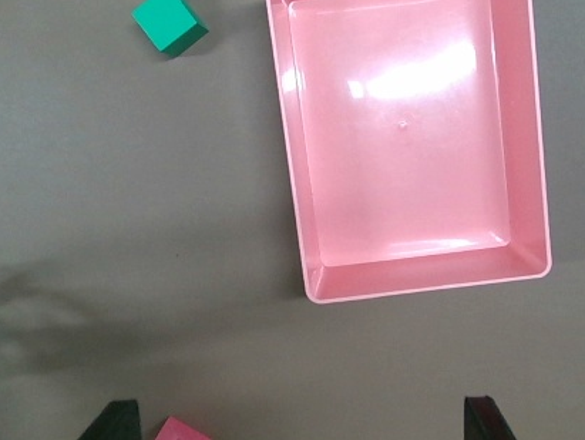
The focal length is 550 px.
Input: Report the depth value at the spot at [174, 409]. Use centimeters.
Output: 69 cm
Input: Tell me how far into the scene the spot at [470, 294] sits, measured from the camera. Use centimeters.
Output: 63 cm
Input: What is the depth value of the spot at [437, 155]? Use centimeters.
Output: 61 cm
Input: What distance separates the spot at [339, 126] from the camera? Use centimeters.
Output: 61 cm
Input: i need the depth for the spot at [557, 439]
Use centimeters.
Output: 65 cm
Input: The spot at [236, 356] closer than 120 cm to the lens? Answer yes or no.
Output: yes
